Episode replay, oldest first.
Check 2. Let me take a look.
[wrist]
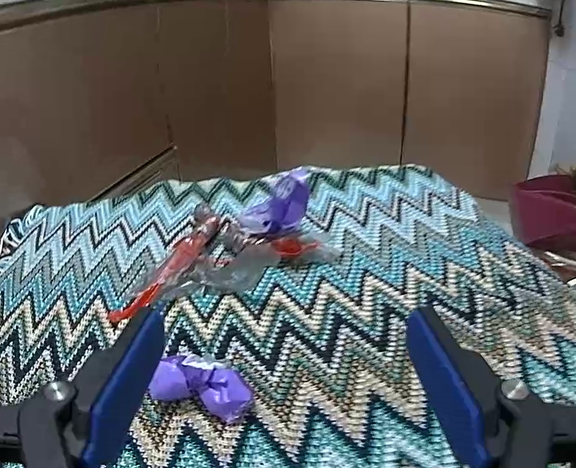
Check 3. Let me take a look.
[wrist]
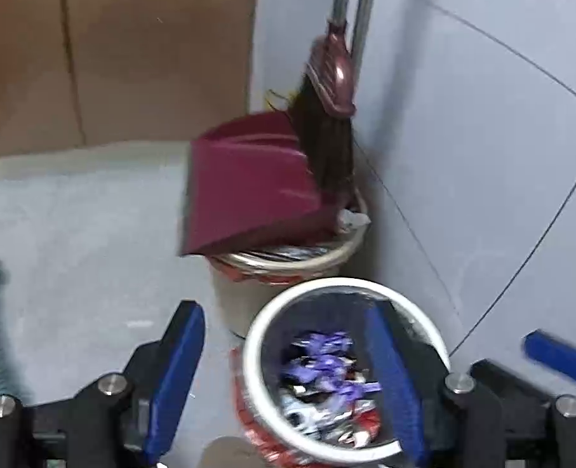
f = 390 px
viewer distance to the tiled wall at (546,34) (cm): 26.4
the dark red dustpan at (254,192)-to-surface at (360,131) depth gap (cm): 11.7
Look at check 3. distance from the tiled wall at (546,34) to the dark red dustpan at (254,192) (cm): 43.6
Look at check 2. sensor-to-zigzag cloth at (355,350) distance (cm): 28.7
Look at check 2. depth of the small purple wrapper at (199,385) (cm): 23.6
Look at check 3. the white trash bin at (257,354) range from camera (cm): 43.4
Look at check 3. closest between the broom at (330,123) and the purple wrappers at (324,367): broom
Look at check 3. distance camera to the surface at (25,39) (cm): 69.2
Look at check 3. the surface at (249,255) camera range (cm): 52.1
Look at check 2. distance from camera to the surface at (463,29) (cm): 96.7
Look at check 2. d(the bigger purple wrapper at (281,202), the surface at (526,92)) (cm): 106.7
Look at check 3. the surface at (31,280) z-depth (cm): 74.9
